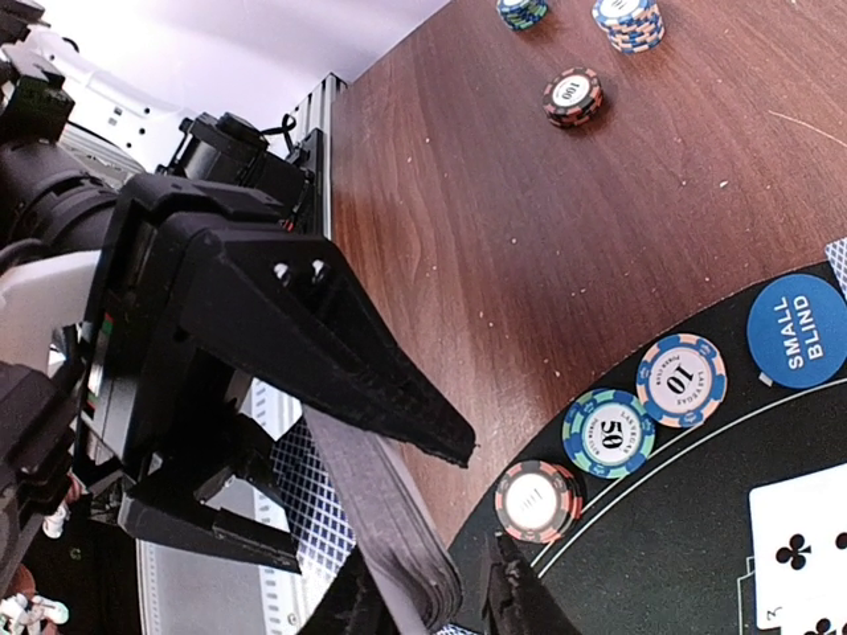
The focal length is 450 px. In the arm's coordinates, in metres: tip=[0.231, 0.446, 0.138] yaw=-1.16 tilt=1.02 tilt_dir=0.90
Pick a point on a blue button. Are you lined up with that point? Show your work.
Blue button: pixel (798, 316)
Going straight down, the gripper lands at: (601, 522)
Gap right in the image ≈ 0.106 m
Gap up in the image ≈ 0.068 m
Image right, in the arm's axes = (cos(yaw), sin(yaw)) = (cos(-1.16), sin(-1.16)) = (0.399, -0.917)
Image up, in the arm's axes = (-sin(yaw), cos(yaw)) = (0.917, 0.399)
Move = gap right · image right + gap up · image up = 0.106 · (0.399, -0.917) + 0.068 · (0.917, 0.399) = (0.105, -0.070) m
Target = tip + move = (0.231, 0.446) + (0.105, -0.070) = (0.336, 0.376) m
Length of the move = √(0.105² + (-0.070)²) = 0.126 m
Lined up (within 0.02 m)? 0.126 ≥ 0.02, so no
